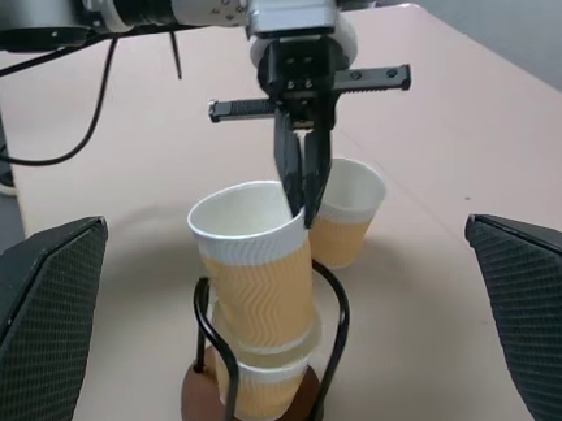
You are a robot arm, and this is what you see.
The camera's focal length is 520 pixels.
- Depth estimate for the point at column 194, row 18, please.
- Approximately 35.0 centimeters
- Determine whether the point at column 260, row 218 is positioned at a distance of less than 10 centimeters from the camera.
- No
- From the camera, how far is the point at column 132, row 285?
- Approximately 43.3 centimeters
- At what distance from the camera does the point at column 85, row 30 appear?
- Approximately 34.8 centimeters
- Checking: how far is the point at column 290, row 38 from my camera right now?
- Approximately 29.3 centimeters
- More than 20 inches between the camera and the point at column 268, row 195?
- No
